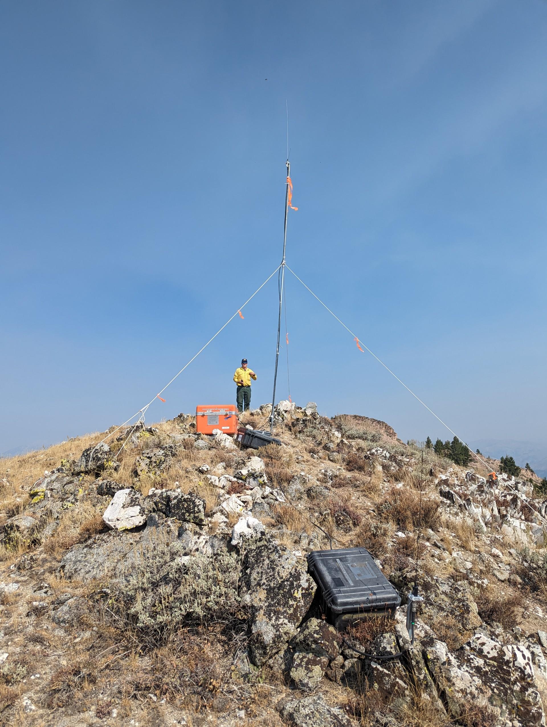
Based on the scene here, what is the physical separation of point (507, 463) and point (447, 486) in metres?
17.1

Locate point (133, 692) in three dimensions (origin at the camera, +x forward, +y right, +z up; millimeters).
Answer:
(3559, -1317, -3096)

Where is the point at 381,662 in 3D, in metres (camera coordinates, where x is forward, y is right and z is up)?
(3.64, 1.03, -2.88)

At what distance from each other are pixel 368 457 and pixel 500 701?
25.0ft

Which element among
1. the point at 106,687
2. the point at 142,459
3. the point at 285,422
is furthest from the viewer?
the point at 285,422

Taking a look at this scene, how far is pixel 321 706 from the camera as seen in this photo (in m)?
3.38

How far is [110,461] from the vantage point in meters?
8.86

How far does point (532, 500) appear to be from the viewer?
8797 millimetres

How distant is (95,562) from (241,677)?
3036 millimetres

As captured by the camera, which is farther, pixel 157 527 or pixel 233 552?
pixel 157 527

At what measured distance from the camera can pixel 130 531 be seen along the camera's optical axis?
21.1 ft

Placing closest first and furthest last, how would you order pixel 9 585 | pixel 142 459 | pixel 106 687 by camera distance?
pixel 106 687
pixel 9 585
pixel 142 459

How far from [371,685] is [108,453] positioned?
7.42 metres

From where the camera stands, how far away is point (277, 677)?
385 centimetres

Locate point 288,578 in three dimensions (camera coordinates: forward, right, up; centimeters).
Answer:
(451, 17, -256)

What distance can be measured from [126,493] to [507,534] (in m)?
7.39

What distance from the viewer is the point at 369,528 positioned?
6734 millimetres

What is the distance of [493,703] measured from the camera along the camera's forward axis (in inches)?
128

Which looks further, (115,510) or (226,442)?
(226,442)

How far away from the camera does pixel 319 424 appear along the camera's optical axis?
528 inches

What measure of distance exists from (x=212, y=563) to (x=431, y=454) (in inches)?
423

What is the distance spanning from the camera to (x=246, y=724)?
3285mm

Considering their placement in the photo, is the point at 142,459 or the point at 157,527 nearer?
the point at 157,527
